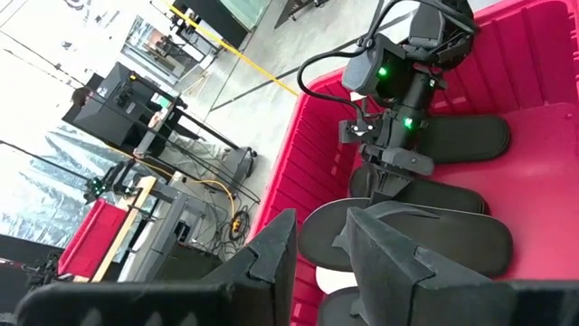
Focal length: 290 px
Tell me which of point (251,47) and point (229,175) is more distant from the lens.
point (251,47)

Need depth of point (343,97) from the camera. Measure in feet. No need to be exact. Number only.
2

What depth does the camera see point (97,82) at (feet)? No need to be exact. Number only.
8

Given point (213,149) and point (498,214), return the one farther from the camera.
point (213,149)

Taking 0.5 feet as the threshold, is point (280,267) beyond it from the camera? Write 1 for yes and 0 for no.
0

